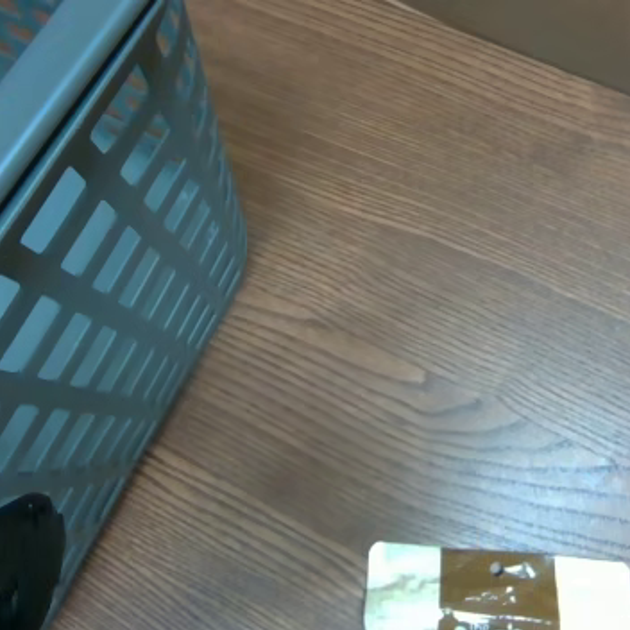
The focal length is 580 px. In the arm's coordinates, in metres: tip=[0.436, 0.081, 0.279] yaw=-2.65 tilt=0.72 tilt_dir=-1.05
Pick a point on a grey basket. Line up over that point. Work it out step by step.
Grey basket: pixel (9, 330)
Where the gripper would land: (372, 495)
Offset right in the image ≈ -0.102 m
Offset up in the image ≈ 0.048 m
Image right, in the arm's axes = (cos(yaw), sin(yaw)) = (cos(-2.65), sin(-2.65)) = (-0.882, -0.472)
Image up, in the arm's axes = (-sin(yaw), cos(yaw)) = (0.472, -0.882)
Move = offset right * image right + offset up * image up = -0.102 * (-0.882, -0.472) + 0.048 * (0.472, -0.882) = (0.113, 0.006) m
Target = tip + move = (0.436, 0.081) + (0.113, 0.006) = (0.549, 0.087) m
Length of the move = sqrt(0.113^2 + 0.006^2) = 0.113 m
Lined up already (within 0.02 m)? 0.113 >= 0.02, so no
